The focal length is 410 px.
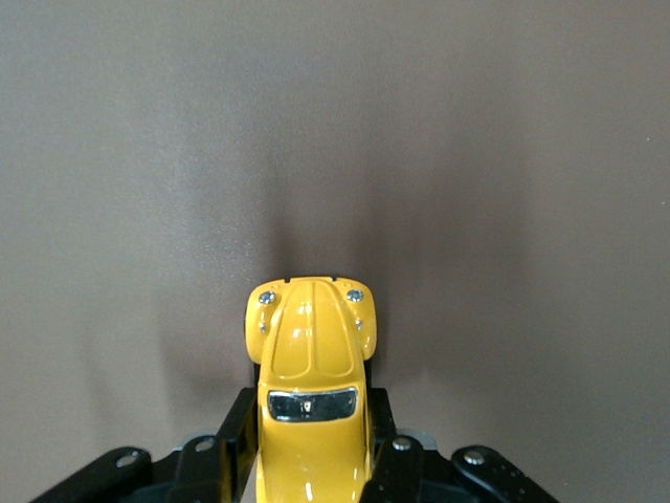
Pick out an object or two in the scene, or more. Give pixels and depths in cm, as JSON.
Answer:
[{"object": "yellow beetle car", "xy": [311, 393], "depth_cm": 12.9}]

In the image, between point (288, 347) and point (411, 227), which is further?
point (411, 227)

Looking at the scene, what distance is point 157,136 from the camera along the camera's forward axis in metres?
0.150

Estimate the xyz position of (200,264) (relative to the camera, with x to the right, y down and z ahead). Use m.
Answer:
(-0.054, 0.003, 0.157)

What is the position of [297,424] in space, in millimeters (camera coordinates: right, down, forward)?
(-13, 53, 128)

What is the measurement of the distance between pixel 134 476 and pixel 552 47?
0.202 metres

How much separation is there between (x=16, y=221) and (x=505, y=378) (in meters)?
0.205

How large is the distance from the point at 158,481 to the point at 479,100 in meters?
0.168

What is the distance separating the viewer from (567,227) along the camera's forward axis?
0.168 m

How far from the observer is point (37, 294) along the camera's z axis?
0.503 feet

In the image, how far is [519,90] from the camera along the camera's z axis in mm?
159

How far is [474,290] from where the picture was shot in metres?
0.169

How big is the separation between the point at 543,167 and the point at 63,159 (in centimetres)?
18.6

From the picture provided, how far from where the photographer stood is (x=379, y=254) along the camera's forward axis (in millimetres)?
163

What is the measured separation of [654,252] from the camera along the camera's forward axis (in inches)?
6.81

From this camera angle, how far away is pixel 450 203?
0.163 m
